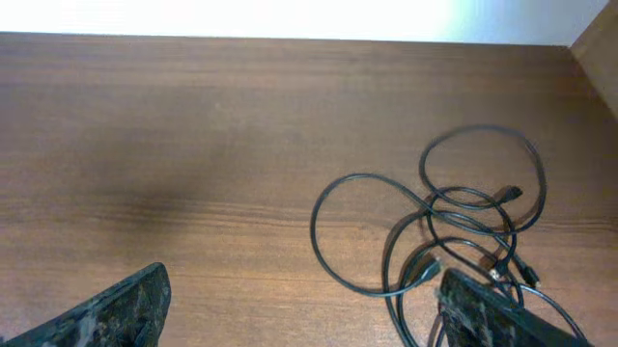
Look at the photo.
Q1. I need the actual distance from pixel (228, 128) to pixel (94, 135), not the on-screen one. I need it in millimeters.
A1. 221 millimeters

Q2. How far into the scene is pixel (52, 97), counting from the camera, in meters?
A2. 0.557 meters

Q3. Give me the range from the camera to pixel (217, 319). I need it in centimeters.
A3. 37.2 centimeters

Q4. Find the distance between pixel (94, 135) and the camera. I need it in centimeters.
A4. 51.4 centimeters

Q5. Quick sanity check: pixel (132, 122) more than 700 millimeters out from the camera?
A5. nope

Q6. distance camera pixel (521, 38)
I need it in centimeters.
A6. 64.7 centimeters

